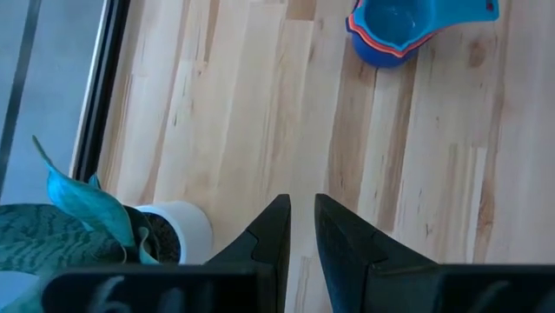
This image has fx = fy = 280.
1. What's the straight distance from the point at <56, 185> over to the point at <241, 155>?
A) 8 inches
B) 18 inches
A)
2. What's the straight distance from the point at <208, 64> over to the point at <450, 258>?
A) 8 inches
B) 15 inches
B)
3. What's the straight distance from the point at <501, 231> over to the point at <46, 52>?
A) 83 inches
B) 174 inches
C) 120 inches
A)
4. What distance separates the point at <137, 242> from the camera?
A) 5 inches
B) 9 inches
B)
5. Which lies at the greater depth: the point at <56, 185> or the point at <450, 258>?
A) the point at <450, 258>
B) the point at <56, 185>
A)
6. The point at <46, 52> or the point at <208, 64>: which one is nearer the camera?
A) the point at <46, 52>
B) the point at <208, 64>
B)
